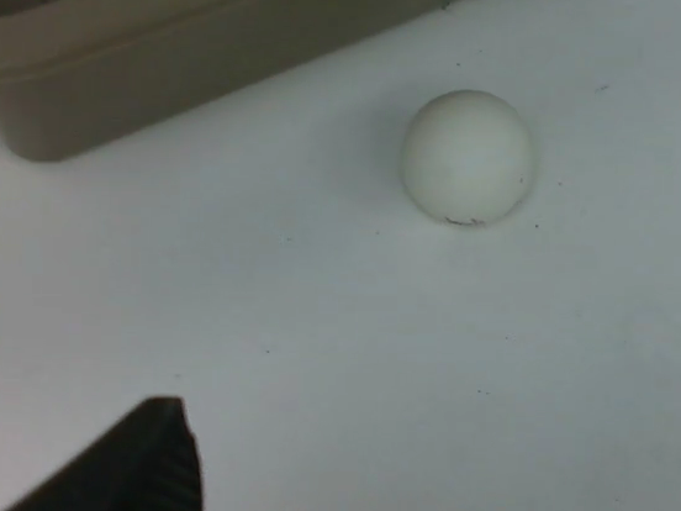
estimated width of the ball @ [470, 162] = 3.9 centimetres
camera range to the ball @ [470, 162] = 31.2 centimetres
